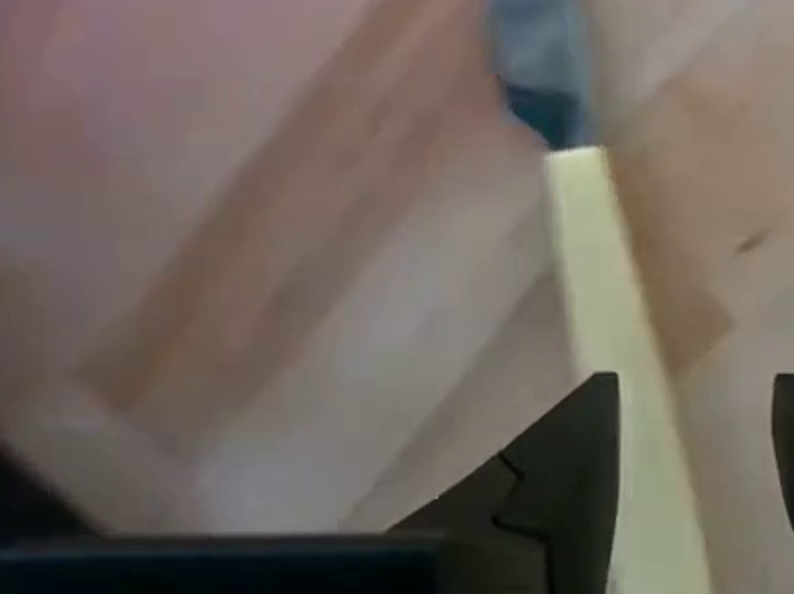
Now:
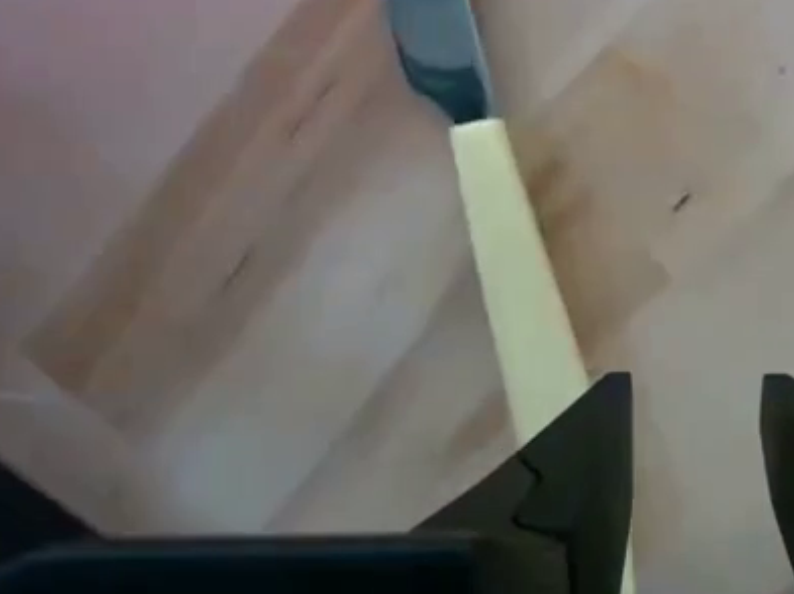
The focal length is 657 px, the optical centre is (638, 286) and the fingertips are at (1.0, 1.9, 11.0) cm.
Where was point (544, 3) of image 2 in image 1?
[617, 22]
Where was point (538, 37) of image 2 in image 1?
[609, 58]
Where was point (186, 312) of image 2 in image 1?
[234, 337]
